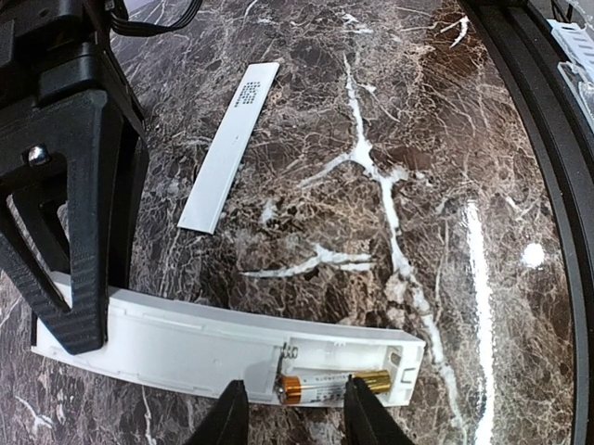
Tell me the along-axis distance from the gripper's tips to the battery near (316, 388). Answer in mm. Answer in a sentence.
The fingertips would draw level with the battery near (316, 388) after a forward move of 5 mm.
